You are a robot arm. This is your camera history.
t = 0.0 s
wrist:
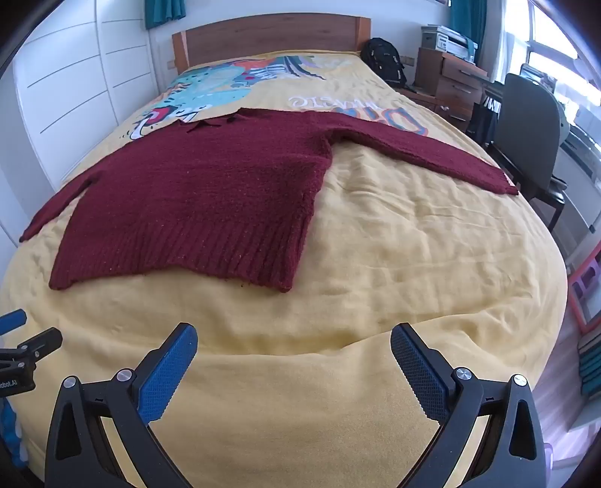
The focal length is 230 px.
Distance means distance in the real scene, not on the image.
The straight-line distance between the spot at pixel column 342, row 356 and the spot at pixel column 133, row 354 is 7.6 inches.
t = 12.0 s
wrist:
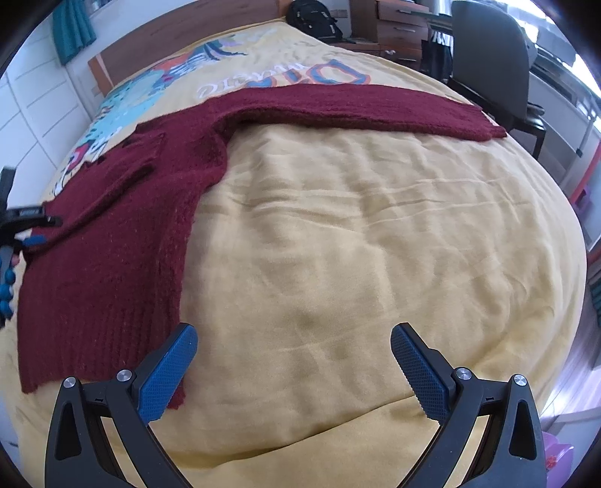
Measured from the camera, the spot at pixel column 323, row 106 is 9.4 inches away.
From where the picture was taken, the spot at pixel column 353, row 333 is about 5.2 inches away.
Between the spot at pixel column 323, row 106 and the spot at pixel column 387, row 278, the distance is 8.6 inches.
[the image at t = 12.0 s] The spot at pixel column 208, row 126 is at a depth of 9.7 inches.
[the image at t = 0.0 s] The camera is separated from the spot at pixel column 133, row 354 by 6.6 inches.
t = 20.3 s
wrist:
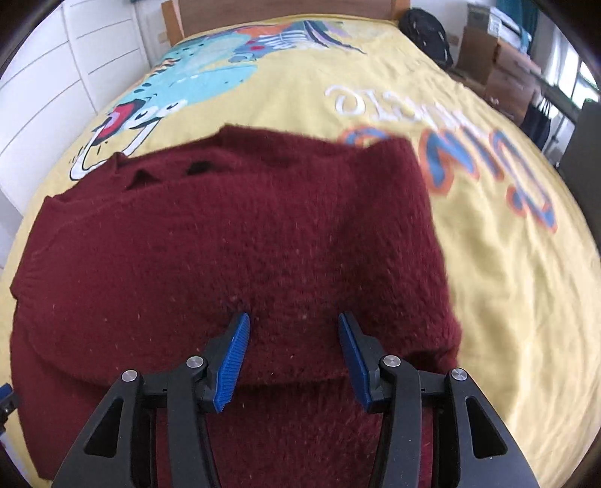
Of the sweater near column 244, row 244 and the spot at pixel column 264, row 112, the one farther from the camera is the spot at pixel column 264, row 112.
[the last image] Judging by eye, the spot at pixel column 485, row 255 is 5.3 inches from the camera.
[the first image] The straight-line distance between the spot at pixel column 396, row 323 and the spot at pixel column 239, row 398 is 5.7 inches.
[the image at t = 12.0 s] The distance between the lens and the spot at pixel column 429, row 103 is 9.5 inches.
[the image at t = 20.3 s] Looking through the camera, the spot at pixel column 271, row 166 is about 6.9 inches away.
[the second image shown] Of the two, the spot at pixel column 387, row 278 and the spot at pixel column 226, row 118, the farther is the spot at pixel column 226, row 118.
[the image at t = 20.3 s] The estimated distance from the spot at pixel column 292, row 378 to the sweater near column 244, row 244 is 3.0 inches.
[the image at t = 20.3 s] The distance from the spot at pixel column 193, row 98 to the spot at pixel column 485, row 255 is 18.8 inches.
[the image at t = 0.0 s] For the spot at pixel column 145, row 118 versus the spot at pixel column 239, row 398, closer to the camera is the spot at pixel column 239, row 398.
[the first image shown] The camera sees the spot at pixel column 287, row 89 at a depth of 26.0 inches.
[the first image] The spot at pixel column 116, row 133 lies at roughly 24.4 inches from the camera.
